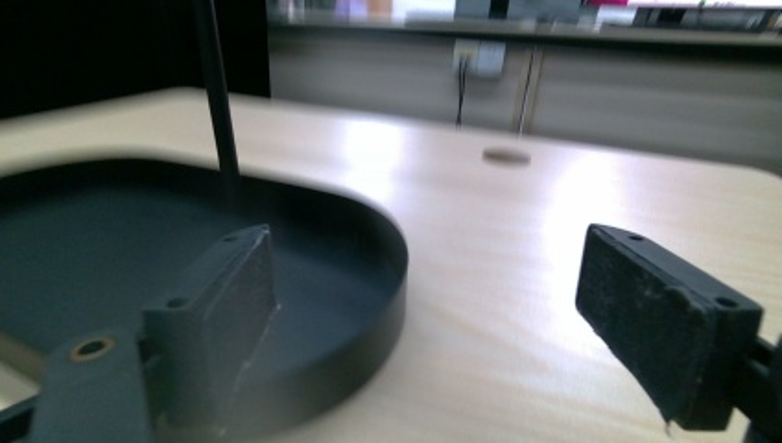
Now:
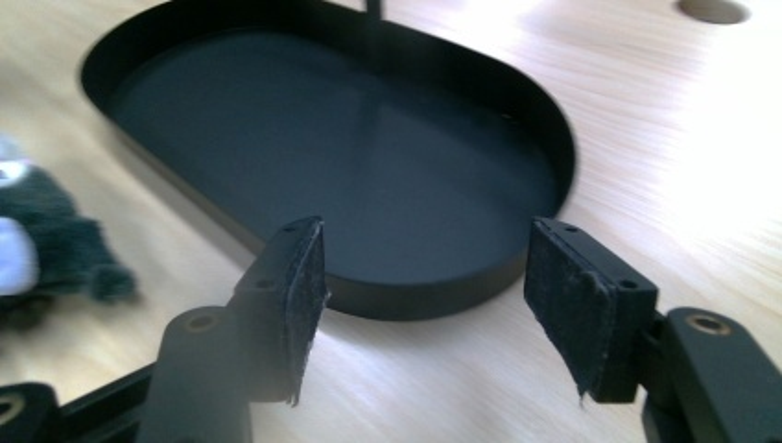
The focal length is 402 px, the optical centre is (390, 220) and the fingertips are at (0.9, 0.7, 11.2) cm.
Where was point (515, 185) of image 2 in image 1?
[364, 290]
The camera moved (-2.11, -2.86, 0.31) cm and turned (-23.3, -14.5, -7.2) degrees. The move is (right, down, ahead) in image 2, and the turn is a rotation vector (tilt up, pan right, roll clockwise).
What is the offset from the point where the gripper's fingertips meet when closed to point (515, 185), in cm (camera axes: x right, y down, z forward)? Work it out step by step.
Same point in image 1: (364, 290)
Lens distortion: small
With the camera's turn undone = (364, 290) rotated by (23.3, 14.5, 7.2) degrees = (470, 126)
Shift in y = 126 - 185 = -59 px
Pixels from centre = 126 - 220 = -94 px
Depth = (focal length * move down - pixels from centre * move ahead) / shift = (402 * (-2.86) - (-94) * 0.31) / (-59) = (-1149.72 - (-29.14)) / (-59) = -1120.58 / (-59) = 19.0 cm
Right of the camera = (x - centre x) * depth / focal length = (515 - 390) * 19.0 / 402 = 5.9 cm
Down from the camera = (y - centre y) * depth / focal length = (185 - 220) * 19.0 / 402 = -1.7 cm
From the fingertips = (right, down, depth) - fingertips = (5.9, -1.7, 19.0) - (0.9, 0.7, 11.2) = (5.0, -2.4, 7.8) cm
Between the fingers? no
